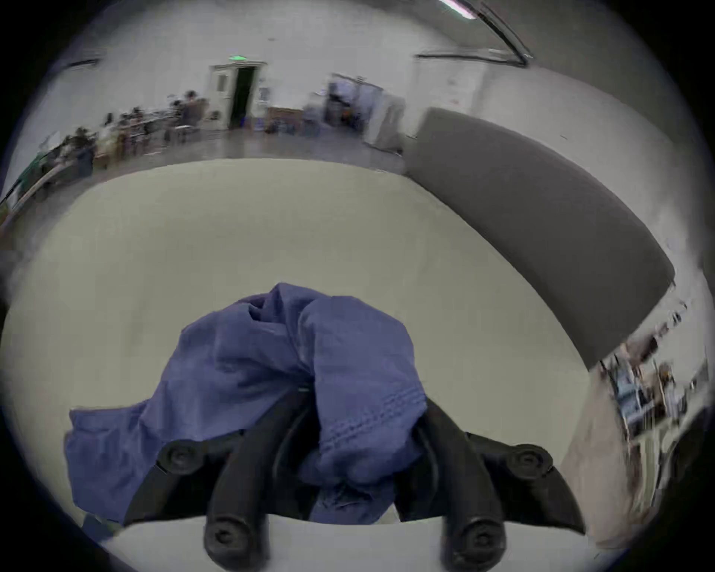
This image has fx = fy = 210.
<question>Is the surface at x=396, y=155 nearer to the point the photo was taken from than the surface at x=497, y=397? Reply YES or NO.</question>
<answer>NO.</answer>
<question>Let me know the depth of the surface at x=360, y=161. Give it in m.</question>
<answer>3.77</answer>
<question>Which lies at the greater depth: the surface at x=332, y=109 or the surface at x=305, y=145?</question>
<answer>surface at x=332, y=109</answer>
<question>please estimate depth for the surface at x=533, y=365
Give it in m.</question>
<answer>0.36</answer>
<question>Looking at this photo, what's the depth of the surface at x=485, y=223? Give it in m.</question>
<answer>0.78</answer>
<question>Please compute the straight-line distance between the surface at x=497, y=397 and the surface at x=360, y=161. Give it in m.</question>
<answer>4.42</answer>
